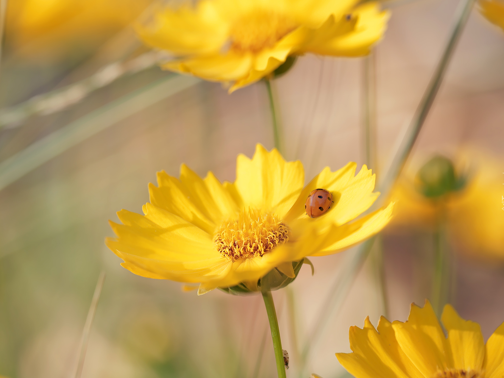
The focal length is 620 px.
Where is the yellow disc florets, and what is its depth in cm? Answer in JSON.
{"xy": [250, 235], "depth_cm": 9.9}
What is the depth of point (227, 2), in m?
0.152
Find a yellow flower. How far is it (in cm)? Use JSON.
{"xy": [242, 222], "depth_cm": 10.0}
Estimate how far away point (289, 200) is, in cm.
10.3
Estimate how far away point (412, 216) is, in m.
0.193
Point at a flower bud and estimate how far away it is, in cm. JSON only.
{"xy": [438, 178], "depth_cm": 15.3}
